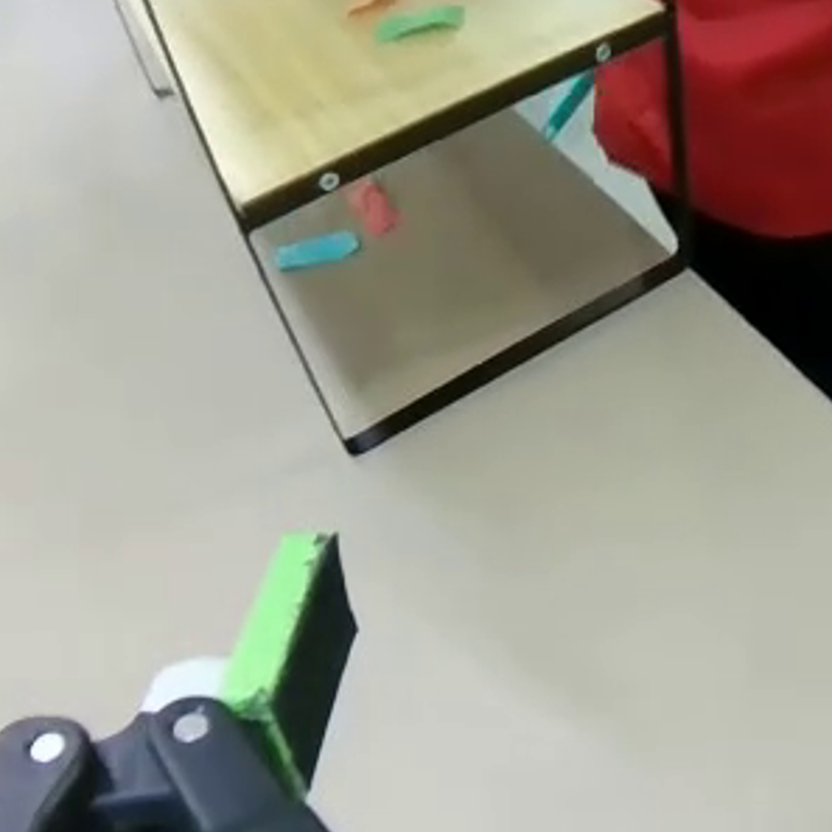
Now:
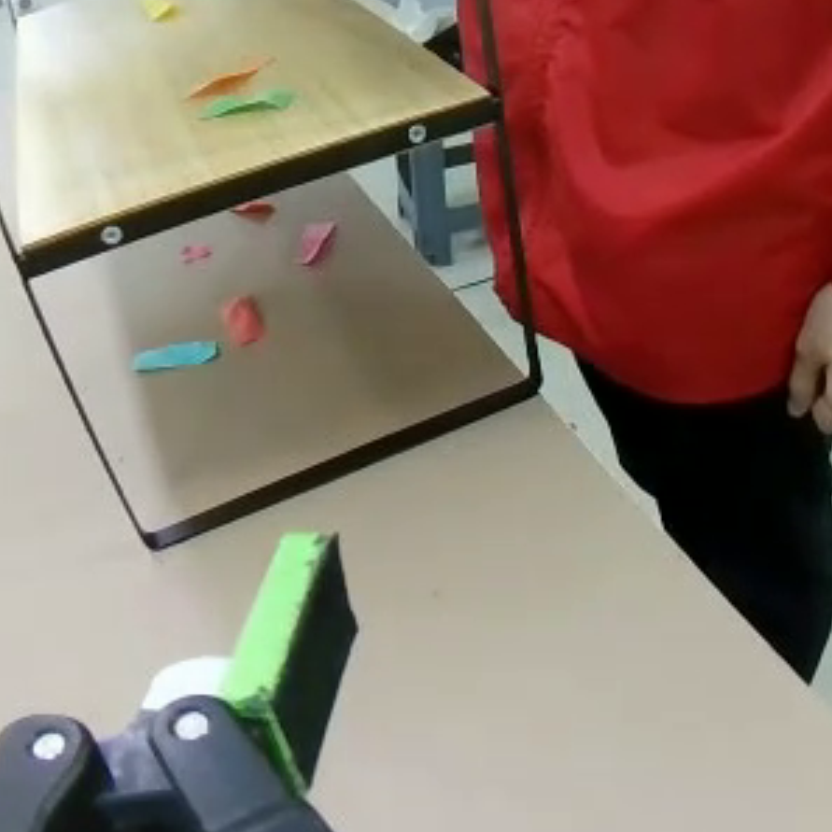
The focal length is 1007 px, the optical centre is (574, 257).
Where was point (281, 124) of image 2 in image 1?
[465, 46]
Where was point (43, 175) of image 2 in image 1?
[230, 119]
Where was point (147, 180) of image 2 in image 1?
[348, 120]
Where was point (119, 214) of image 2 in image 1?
[334, 161]
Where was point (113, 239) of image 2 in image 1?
[330, 185]
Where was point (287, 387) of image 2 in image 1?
[442, 276]
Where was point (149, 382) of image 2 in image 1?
[299, 281]
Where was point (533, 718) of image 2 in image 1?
[752, 582]
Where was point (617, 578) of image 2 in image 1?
[799, 446]
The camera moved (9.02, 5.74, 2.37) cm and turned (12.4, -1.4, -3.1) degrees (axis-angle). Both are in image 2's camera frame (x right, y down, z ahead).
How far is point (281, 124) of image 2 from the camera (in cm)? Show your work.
In image 1: (465, 46)
Lens distortion: too large to triangulate
Depth ≈ 41.3 cm
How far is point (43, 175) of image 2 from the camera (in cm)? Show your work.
In image 1: (230, 119)
Lens distortion: too large to triangulate
Depth ≈ 39.6 cm
